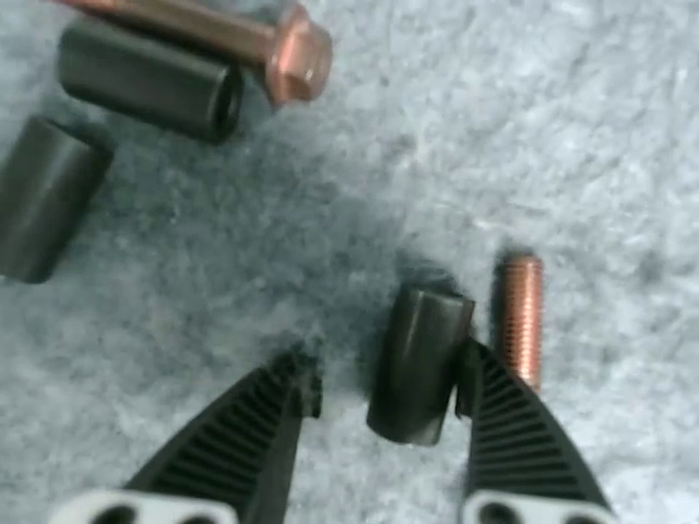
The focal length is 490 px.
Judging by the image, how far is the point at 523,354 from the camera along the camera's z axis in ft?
0.372

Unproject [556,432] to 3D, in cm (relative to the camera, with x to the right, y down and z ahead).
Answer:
(3.5, 3.1, 8.9)

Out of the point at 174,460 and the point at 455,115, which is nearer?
the point at 174,460

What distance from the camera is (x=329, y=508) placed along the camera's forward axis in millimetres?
122

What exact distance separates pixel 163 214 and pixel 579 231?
3.88 inches

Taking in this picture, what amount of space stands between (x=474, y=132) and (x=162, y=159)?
0.073 meters

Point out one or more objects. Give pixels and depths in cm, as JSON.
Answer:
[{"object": "flange-head bolt", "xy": [295, 55], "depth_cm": 10.0}, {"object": "threaded shank", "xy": [522, 317], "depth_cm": 11.4}, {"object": "short sleeve", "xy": [421, 366], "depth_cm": 10.4}]

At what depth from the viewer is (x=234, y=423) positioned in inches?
3.72

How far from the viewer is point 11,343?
11.8 cm

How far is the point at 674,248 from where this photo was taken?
4.66 inches

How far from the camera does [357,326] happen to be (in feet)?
0.388

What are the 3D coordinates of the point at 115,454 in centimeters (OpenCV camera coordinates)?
(-6.0, 4.7, 12.1)

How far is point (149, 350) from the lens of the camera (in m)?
0.118

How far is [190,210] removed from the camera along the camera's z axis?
116mm

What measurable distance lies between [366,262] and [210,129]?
0.045 m

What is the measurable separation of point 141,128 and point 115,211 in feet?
0.067

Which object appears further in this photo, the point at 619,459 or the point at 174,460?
the point at 619,459
